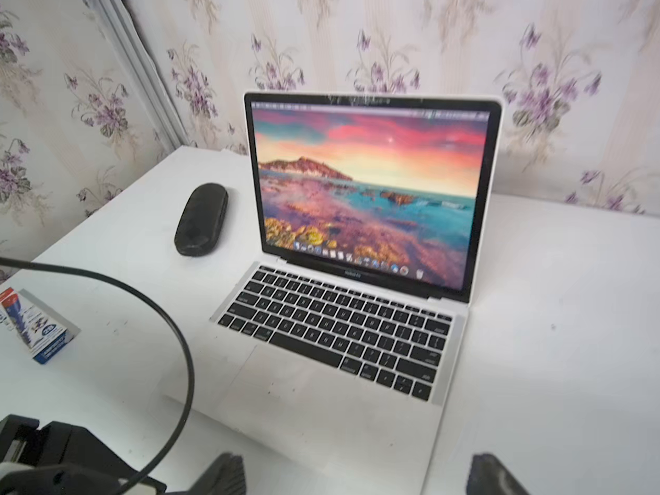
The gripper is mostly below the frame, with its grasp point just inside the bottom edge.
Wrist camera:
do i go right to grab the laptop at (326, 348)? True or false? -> false
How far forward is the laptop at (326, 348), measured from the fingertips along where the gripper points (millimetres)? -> 263 millimetres
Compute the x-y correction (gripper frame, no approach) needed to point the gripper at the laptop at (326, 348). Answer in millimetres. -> left: 28 millimetres; down: 167 millimetres
